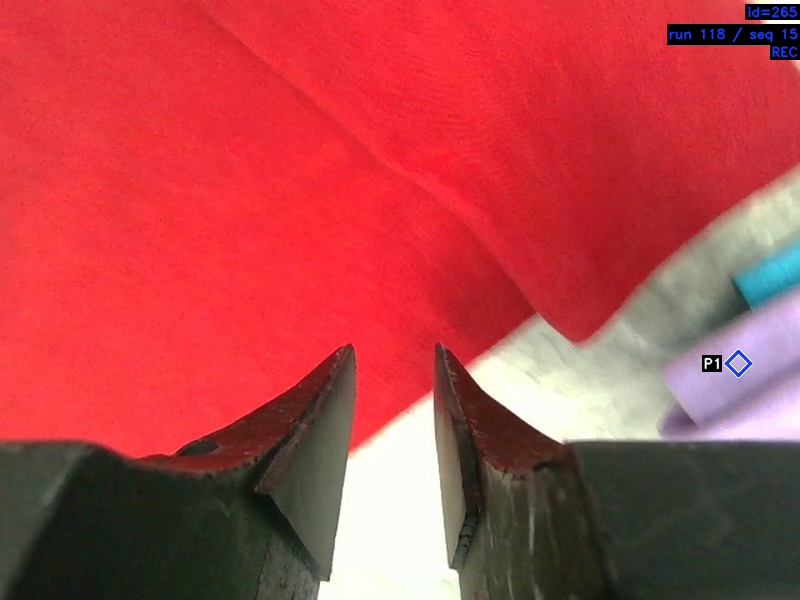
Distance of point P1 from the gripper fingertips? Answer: 11.1 cm
